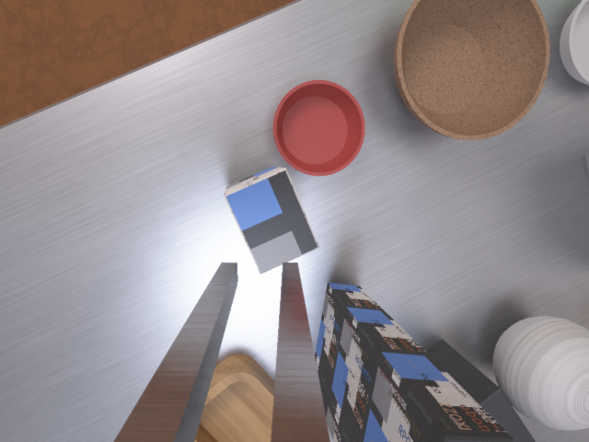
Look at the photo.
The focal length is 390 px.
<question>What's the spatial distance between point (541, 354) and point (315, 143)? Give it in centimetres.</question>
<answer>18.5</answer>
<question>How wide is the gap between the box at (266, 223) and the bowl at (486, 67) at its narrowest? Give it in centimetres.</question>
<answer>7.9</answer>
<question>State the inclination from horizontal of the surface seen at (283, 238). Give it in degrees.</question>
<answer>0</answer>
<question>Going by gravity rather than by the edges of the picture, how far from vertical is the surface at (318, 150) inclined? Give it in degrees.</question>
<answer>90</answer>
